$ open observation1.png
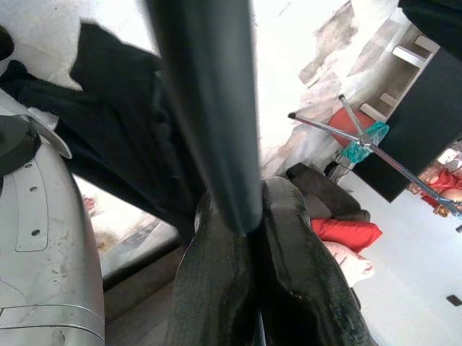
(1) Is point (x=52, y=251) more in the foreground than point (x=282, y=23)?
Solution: Yes
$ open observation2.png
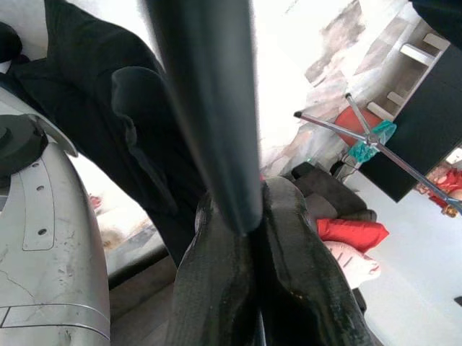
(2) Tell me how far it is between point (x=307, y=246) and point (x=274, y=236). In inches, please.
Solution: Approximately 0.3 in
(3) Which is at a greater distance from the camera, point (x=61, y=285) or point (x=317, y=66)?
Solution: Point (x=317, y=66)
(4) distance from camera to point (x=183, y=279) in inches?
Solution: Approximately 2.4 in
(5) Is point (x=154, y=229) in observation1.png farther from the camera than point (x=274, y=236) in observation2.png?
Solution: Yes
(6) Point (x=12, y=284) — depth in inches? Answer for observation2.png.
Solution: Approximately 7.6 in
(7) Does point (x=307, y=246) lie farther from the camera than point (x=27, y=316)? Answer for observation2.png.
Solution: No
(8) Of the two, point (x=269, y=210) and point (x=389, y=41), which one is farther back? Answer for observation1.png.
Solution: Point (x=389, y=41)
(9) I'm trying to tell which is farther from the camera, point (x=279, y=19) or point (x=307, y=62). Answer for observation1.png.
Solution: Point (x=307, y=62)
